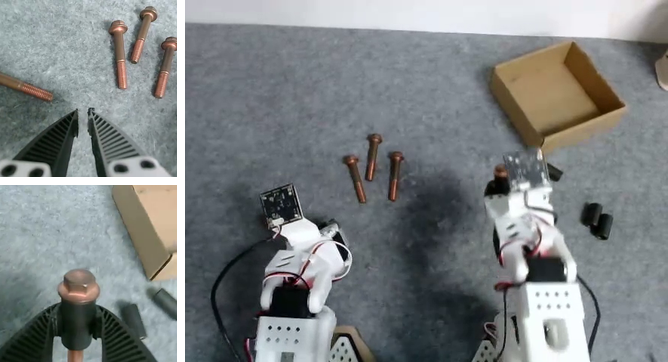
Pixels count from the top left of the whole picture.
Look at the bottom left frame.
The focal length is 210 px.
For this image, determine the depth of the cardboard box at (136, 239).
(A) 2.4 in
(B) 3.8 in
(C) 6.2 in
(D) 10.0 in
D

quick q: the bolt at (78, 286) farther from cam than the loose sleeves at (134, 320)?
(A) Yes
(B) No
B

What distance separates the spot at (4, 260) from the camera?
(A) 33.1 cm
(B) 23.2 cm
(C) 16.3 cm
B

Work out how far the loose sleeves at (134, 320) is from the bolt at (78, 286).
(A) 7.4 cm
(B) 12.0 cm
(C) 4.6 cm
B

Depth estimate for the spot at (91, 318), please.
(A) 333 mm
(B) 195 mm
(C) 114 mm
C

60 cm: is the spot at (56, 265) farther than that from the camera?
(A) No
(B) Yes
A

